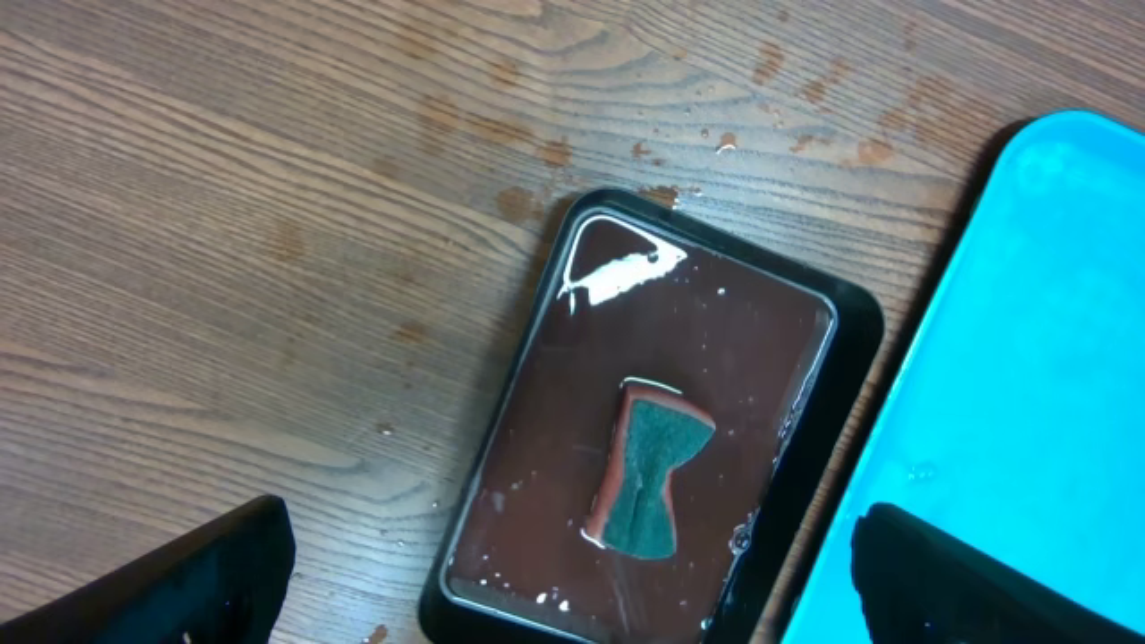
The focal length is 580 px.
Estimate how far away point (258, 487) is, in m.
0.341
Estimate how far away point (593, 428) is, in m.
0.349
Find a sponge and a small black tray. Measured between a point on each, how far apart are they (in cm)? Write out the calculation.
Sponge: pixel (666, 428), depth ≈ 32.6 cm
Small black tray: pixel (773, 530), depth ≈ 35.0 cm
Gap in the image plane ≈ 9.6 cm
Depth gap = 35.0 - 32.6 = 2.4 cm
Straight-line distance = sqrt(gap in the image plane^2 + depth gap^2) = sqrt(9.6^2 + 2.4^2) = 9.9 cm
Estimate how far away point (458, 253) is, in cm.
33.4
